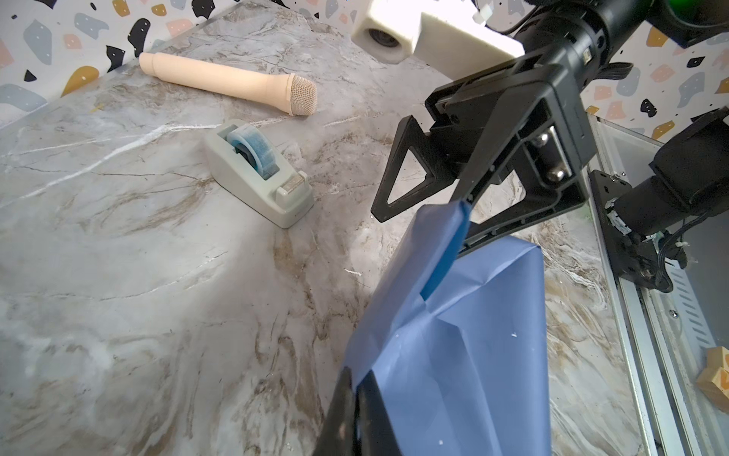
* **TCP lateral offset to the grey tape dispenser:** 4.0 in left
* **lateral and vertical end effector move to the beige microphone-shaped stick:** 7.0 in left and 4.4 in up
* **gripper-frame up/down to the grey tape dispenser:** 1.1 in up
